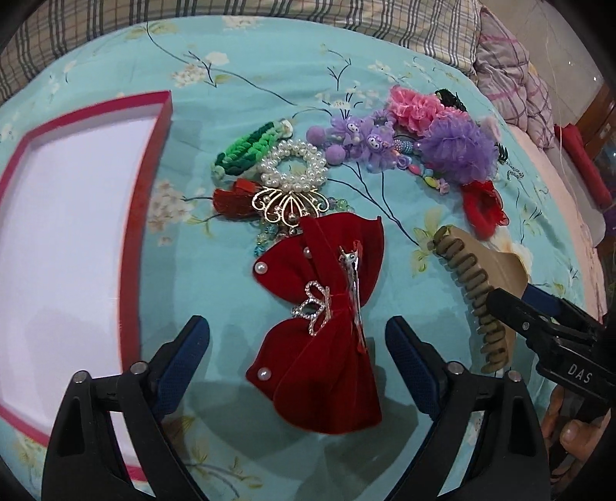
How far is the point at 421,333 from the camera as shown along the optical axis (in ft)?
0.441

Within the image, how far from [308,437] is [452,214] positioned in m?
0.204

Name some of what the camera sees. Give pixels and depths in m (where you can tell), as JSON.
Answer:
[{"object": "red velvet bow clip", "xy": [320, 332], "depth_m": 0.107}, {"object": "red-rimmed white tray", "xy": [83, 231]}]

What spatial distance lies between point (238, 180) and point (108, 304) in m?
0.121

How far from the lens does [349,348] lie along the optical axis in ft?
0.344

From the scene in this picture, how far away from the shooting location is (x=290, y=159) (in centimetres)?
18.7

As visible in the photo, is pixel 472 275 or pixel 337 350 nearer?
pixel 337 350

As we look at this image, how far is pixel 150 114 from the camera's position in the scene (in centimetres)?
16.5

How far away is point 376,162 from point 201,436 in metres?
0.236

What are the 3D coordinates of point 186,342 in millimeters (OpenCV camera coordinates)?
(-46, 38, 88)

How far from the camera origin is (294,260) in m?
0.142

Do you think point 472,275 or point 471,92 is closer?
point 472,275

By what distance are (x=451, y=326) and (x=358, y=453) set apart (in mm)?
106

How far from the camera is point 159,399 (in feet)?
0.197

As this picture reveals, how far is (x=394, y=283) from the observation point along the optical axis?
0.150m

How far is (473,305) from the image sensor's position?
0.462 ft

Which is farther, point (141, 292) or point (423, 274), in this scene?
point (423, 274)

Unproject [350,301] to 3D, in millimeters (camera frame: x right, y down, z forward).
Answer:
(27, 24, 115)
